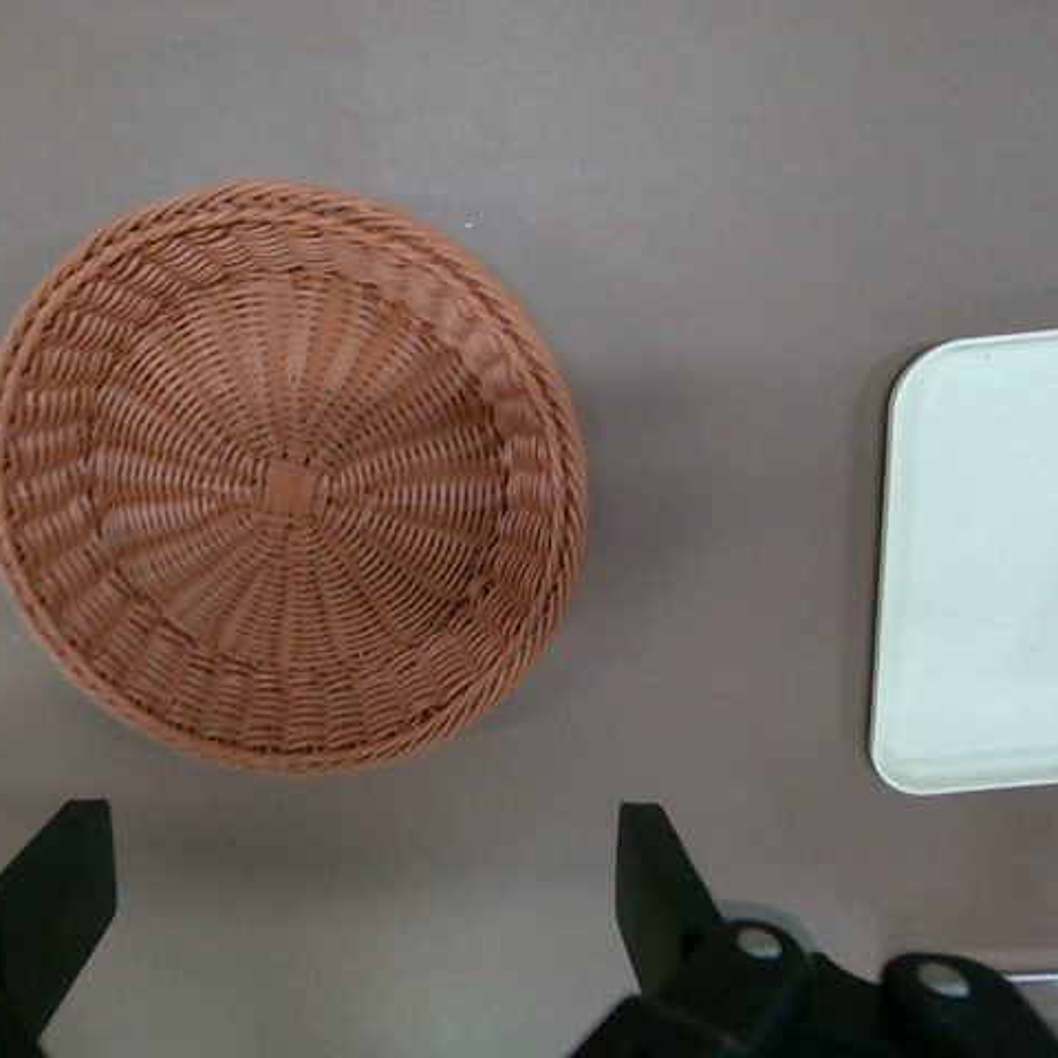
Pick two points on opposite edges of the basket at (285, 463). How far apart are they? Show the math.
Physical size ~ 28.8 cm
Edge pixels: (283, 184), (283, 772)
Apparent size = 772 - 184 = 588 px
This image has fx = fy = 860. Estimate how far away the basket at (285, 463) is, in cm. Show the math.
Distance = focal length * physical size / apparent size = 860 * 28.8 / 588 = 42.1 cm
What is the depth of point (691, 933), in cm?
11.2
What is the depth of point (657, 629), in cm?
48.5
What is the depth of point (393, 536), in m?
0.46
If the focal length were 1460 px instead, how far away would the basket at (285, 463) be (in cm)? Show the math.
Distance = focal length * physical size / apparent size = 1460 * 28.8 / 588 = 71.5 cm
